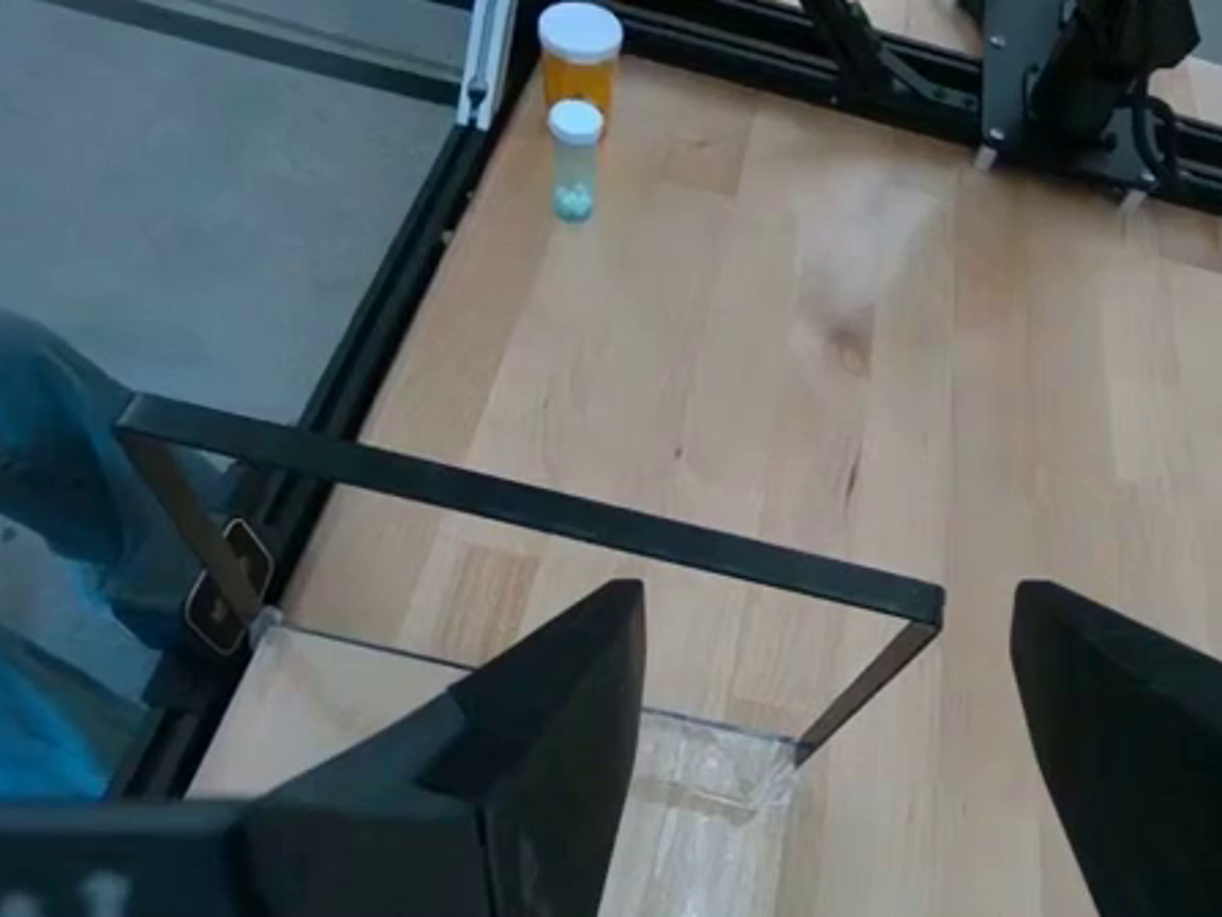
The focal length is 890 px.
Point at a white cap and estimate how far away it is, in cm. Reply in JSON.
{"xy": [576, 47], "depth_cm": 48.0}
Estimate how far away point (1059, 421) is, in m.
0.49
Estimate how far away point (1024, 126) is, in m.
0.59
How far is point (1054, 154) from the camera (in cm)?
58.2
